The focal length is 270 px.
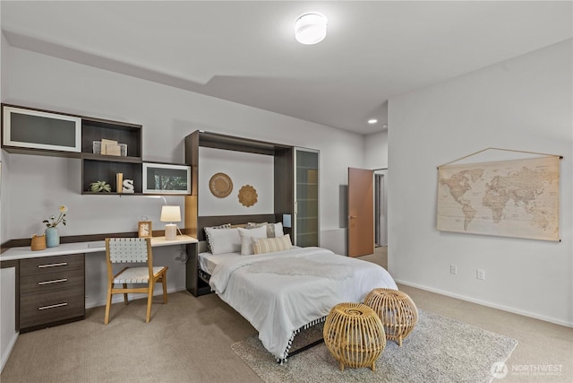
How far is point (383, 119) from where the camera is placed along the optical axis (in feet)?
18.0

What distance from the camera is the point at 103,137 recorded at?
348 cm

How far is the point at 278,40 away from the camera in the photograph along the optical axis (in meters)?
2.82

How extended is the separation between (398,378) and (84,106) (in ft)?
14.2

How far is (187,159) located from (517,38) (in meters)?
4.17

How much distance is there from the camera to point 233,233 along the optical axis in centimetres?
403

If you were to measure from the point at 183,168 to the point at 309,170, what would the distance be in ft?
7.48

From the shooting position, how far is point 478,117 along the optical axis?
352cm

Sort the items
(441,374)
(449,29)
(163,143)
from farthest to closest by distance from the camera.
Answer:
1. (163,143)
2. (449,29)
3. (441,374)

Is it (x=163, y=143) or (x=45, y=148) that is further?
(x=163, y=143)

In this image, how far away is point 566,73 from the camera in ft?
9.49

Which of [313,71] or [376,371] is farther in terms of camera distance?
[313,71]

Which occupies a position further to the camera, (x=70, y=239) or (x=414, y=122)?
(x=414, y=122)

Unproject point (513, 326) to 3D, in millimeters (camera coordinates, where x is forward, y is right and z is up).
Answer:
(2848, 2371, -1412)

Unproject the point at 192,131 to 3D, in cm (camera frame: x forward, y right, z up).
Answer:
(417, -144, 92)

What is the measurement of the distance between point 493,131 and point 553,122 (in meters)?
0.54

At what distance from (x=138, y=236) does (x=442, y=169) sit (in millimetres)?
4285

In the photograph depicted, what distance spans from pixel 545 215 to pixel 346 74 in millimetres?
2786

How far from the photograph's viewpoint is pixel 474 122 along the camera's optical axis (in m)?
3.56

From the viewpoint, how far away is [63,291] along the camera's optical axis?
2852 mm

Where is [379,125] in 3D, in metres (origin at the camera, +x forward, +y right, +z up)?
(5.84, 1.99, 1.42)

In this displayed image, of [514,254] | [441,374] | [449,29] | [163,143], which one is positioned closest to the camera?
[441,374]

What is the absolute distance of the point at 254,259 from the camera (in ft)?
10.6
